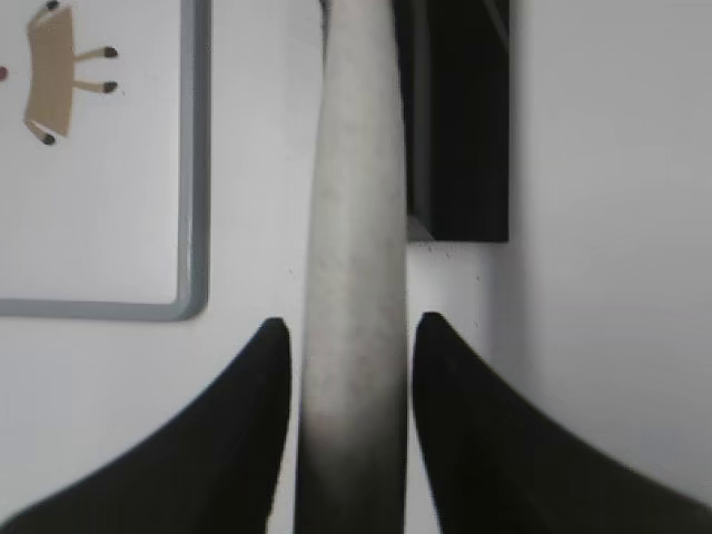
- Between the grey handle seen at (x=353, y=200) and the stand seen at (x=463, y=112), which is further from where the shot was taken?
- The stand
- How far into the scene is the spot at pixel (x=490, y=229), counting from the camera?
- 21.9 cm
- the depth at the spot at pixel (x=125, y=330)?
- 24.9 cm
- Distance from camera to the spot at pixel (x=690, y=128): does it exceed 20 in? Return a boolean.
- False
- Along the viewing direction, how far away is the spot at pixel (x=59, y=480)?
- 25.2 cm
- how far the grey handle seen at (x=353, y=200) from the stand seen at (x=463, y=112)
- 14.5 cm
